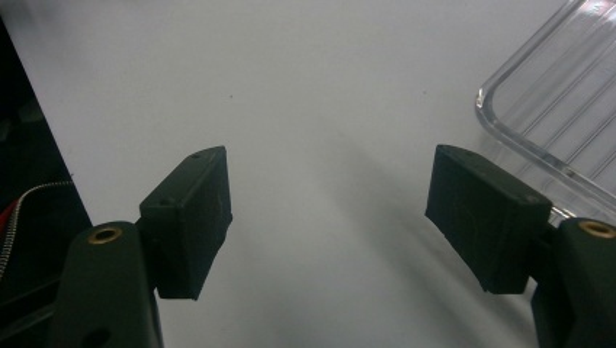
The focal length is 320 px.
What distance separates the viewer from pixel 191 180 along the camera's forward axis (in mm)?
83

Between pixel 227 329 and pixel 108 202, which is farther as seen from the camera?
pixel 108 202

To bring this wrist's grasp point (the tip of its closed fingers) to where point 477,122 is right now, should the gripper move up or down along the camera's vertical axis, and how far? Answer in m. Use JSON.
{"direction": "up", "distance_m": 0.031}

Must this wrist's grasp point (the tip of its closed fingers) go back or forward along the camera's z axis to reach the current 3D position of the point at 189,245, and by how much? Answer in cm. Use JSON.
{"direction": "back", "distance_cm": 3.7}

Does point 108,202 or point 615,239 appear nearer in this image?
point 615,239

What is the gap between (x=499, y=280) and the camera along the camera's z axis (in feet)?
0.25

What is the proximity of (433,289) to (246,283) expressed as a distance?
0.275 feet

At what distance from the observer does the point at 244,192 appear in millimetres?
169

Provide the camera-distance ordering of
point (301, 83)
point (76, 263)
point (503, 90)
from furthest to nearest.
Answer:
point (301, 83) → point (503, 90) → point (76, 263)

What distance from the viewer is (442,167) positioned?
96 millimetres

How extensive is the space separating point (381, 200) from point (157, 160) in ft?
0.45

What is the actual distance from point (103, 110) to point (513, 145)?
0.25 m

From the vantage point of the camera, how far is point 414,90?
164 mm

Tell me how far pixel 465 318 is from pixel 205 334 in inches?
4.47

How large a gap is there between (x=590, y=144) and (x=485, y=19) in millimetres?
83

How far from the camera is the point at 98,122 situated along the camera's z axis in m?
0.22

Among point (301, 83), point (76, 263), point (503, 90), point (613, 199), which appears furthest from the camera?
point (301, 83)

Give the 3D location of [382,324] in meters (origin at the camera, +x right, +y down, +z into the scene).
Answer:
(0.031, 0.062, 0.129)

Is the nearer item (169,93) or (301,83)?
(301,83)

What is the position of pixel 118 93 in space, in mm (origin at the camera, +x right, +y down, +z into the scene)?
(-135, -58, 225)

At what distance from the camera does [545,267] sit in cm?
6.9

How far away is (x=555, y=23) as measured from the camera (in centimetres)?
15.6

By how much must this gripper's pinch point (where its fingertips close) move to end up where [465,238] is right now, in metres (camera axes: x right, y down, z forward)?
(0.035, 0.012, -0.025)

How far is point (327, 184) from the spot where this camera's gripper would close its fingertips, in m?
0.04

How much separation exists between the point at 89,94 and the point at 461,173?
0.845 ft

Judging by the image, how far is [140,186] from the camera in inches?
7.45

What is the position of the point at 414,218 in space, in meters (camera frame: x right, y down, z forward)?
(0.048, 0.020, 0.141)
